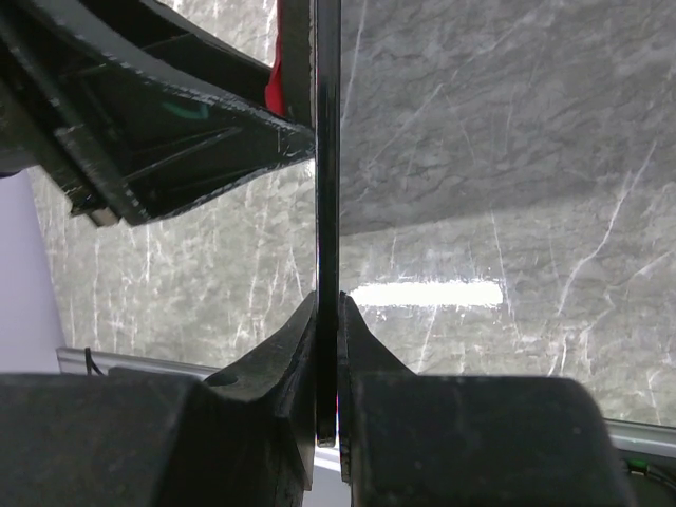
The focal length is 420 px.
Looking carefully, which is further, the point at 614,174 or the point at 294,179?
the point at 294,179

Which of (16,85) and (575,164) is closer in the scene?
(16,85)

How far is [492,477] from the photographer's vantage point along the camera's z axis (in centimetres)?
2.9

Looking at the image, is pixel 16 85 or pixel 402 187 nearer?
pixel 16 85

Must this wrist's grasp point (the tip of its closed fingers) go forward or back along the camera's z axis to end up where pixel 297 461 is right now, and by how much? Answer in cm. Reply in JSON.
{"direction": "back", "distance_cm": 7.9}

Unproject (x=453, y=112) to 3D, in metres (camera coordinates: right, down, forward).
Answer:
(0.085, -0.109, 0.326)

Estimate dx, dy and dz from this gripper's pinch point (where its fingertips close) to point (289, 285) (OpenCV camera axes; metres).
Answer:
(-0.054, 0.018, 0.297)

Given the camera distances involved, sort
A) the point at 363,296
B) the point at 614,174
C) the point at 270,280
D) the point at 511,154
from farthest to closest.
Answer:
the point at 270,280, the point at 363,296, the point at 511,154, the point at 614,174

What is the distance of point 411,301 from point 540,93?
193mm

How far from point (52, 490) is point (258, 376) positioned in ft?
0.157

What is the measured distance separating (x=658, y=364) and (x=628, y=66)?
0.656ft

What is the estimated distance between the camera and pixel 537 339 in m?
0.320

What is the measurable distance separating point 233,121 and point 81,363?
2.494 ft

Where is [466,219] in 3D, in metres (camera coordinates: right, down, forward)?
(0.097, -0.026, 0.334)

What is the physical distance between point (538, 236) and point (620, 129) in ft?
0.286

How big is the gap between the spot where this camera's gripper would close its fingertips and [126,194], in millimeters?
92

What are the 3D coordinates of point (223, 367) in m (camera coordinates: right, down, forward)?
(-0.156, 0.148, 0.530)

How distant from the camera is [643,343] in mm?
283

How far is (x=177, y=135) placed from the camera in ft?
0.538

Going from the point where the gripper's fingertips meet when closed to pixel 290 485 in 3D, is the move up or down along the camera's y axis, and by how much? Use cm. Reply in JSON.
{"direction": "down", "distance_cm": 2.3}

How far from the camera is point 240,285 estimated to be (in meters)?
0.488

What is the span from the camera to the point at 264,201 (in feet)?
1.461

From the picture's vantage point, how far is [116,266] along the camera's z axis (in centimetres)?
62.8

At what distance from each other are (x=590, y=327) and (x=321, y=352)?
267 millimetres

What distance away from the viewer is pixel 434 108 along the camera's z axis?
1.092ft

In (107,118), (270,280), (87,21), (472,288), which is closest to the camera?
(87,21)

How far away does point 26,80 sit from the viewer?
0.135m
